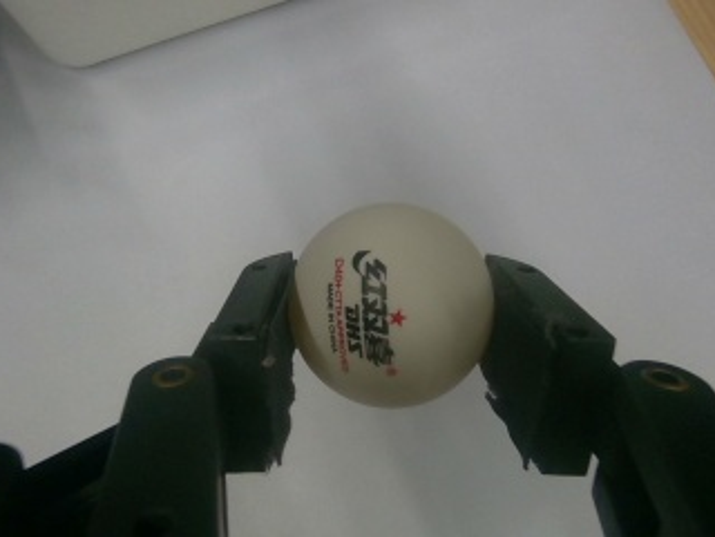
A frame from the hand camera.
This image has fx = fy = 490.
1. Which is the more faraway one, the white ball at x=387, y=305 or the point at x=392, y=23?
point at x=392, y=23
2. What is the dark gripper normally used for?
It is normally used for grasping and holding things.
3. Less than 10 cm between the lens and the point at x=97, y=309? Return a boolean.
False
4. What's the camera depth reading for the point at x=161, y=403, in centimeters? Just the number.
6.3
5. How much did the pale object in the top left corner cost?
I can't tell its cost from the photo.
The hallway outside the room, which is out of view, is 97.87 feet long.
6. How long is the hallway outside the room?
The hallway is 97.87 feet long.
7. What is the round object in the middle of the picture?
A ping-pong ball
